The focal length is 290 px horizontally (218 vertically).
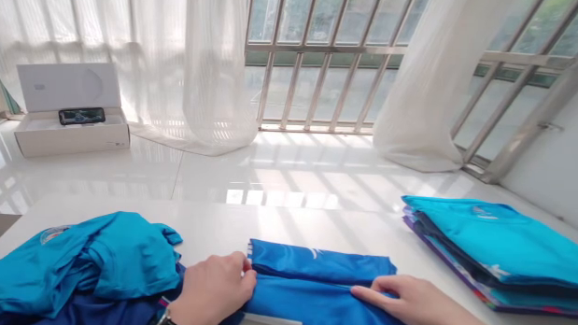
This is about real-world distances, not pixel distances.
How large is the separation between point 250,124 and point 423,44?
1.961 feet

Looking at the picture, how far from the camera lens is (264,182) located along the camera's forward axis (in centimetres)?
85.1

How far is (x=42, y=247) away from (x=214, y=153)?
651 millimetres

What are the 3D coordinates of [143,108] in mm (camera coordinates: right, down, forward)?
(-572, -287, 1042)

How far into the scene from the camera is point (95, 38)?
827 millimetres

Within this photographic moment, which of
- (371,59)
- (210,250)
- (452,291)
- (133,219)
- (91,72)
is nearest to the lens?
(133,219)

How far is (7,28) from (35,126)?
0.48 metres

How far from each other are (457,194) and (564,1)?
2.176ft

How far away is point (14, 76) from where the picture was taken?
82.5 cm

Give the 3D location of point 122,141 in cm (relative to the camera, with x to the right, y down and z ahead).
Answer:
(-55.9, -9.2, 87.6)

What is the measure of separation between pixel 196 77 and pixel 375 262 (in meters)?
0.84

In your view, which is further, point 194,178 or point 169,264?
point 194,178

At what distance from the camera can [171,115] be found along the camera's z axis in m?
1.02

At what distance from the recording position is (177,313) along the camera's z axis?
0.30 m

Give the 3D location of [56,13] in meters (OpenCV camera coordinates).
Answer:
(-0.764, -0.676, 0.749)

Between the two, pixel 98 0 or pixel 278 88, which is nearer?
pixel 98 0

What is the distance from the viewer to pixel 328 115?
1282 mm

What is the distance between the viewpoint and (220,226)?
1.44 metres

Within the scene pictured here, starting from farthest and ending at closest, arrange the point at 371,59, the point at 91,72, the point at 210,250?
the point at 210,250 → the point at 371,59 → the point at 91,72

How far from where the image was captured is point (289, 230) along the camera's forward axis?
22.52 inches

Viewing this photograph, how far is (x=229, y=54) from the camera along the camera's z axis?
935 millimetres

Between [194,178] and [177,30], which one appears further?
[194,178]

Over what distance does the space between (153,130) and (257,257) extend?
84.6 cm
